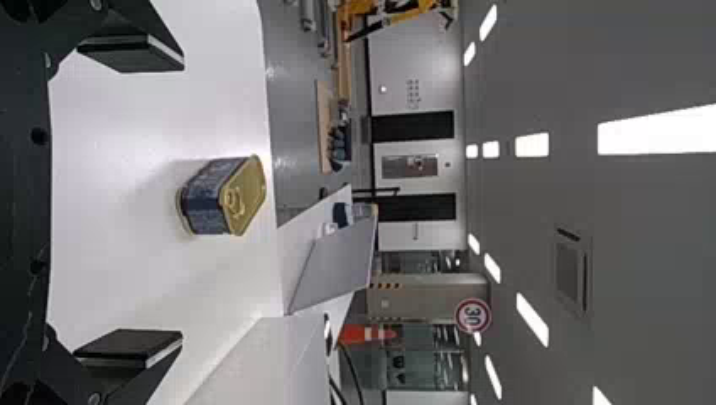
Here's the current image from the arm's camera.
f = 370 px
closer to camera (the surface at (x=448, y=360) vs the surface at (x=477, y=270)): the surface at (x=477, y=270)
camera depth of the surface at (x=59, y=272): 0.23 m
the surface at (x=382, y=282) depth: 8.67 m
depth reading for the surface at (x=431, y=184): 11.24 m
larger camera distance the surface at (x=629, y=26) or the surface at (x=488, y=345): the surface at (x=488, y=345)
